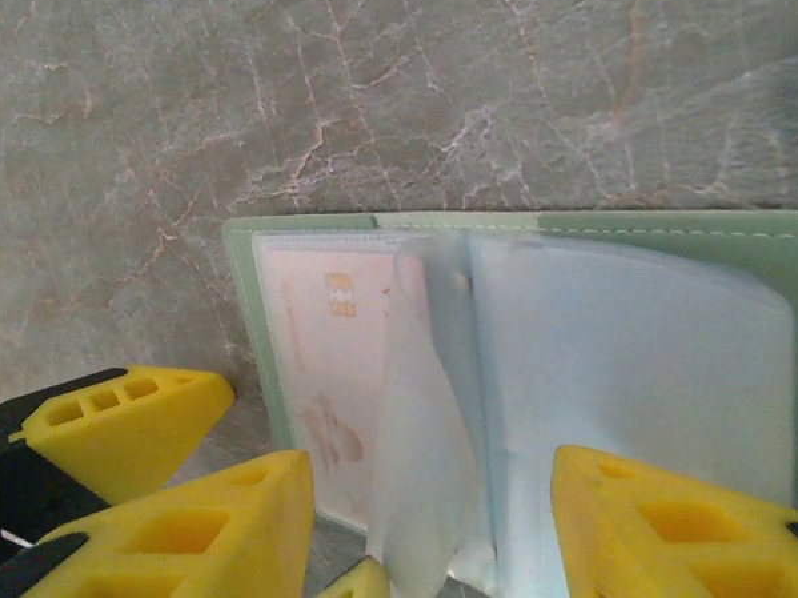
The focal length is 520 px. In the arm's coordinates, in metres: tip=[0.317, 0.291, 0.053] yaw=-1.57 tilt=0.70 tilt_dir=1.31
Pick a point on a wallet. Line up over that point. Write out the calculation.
Wallet: pixel (438, 348)
Where the gripper would land: (524, 395)
Gap right in the picture: about -0.017 m
Gap up in the picture: about 0.010 m
Picture right, in the arm's axes = (cos(yaw), sin(yaw)) = (cos(-1.57), sin(-1.57)) = (0.001, -1.000)
Picture up, in the arm's axes = (-sin(yaw), cos(yaw)) = (1.000, 0.001)
Move = gap right * picture right + gap up * picture up = -0.017 * (0.001, -1.000) + 0.010 * (1.000, 0.001) = (0.010, 0.017) m
New position = tip + move = (0.317, 0.291) + (0.010, 0.017) = (0.327, 0.308) m
Length of the move = sqrt(0.010^2 + 0.017^2) = 0.01972 m
Lined up before the move (within 0.02 m)? 0.01972 < 0.02, so yes
